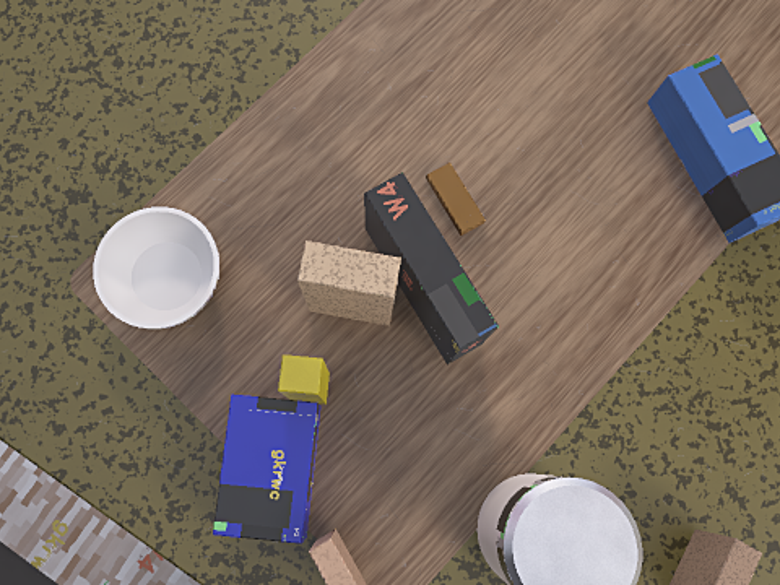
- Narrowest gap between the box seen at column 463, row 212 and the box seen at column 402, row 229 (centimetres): 2.9
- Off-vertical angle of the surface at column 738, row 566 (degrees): 90
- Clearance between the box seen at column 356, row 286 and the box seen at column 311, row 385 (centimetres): 4.1
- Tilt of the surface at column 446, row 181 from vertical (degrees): 90
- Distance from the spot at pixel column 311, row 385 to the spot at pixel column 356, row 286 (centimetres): 6.5
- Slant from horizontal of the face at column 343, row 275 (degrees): 0
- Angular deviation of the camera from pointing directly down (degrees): 13
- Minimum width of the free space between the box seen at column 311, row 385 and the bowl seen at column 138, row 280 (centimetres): 7.1
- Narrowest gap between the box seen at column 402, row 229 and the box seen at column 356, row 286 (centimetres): 0.5
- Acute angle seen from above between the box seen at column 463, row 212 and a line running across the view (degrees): 61
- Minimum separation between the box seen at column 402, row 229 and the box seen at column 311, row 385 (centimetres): 7.4
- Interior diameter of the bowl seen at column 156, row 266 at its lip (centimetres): 7.8
